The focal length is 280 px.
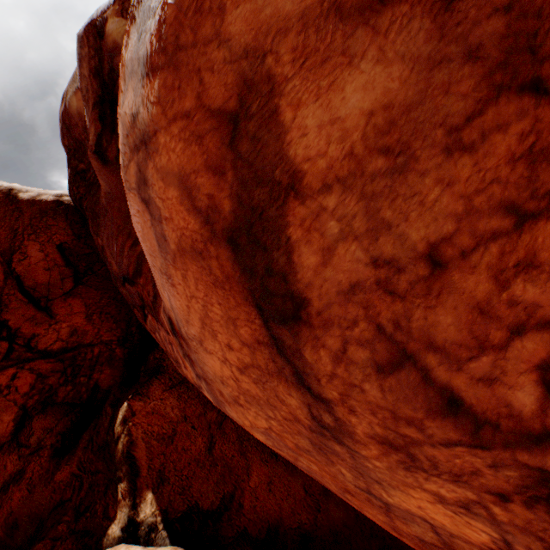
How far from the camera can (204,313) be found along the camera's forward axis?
3.31 m

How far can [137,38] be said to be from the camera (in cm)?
324

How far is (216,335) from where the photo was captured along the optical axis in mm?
3375

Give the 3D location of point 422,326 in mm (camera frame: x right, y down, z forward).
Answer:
(1060, 374, 1979)

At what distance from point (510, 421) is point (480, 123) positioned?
2046 millimetres

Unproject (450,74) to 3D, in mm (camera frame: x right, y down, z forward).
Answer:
(1440, -1645, 2254)

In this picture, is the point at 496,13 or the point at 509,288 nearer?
the point at 509,288

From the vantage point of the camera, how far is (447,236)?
1.98 meters

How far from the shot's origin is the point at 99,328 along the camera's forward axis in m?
12.0

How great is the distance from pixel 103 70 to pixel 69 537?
39.3 feet

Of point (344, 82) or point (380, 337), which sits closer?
point (380, 337)

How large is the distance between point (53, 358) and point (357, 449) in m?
12.9

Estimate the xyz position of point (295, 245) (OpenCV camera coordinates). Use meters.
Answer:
(0.18, -0.26, 2.38)

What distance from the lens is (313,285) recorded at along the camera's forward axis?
7.71ft

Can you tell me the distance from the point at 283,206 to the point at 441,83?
1.64m

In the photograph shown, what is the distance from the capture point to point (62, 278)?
479 inches

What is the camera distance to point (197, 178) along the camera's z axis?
2691 millimetres

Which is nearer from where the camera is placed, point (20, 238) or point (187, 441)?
point (187, 441)

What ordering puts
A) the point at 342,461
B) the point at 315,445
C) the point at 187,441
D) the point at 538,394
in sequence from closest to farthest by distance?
the point at 538,394
the point at 342,461
the point at 315,445
the point at 187,441

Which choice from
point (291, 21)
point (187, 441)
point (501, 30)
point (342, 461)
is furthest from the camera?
point (187, 441)

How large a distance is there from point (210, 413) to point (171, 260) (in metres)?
7.63

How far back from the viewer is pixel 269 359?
280 cm

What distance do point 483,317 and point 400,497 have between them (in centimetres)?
215
